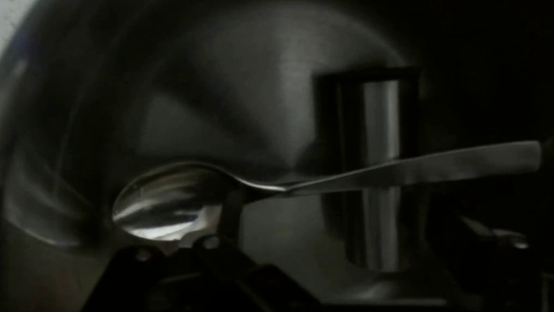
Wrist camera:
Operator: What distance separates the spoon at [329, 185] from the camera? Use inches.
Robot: 6.6 inches.
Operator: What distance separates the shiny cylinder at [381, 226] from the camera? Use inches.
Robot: 6.7 inches.
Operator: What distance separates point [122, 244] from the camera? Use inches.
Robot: 6.7 inches.
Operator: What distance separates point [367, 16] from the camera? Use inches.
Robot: 6.8 inches.
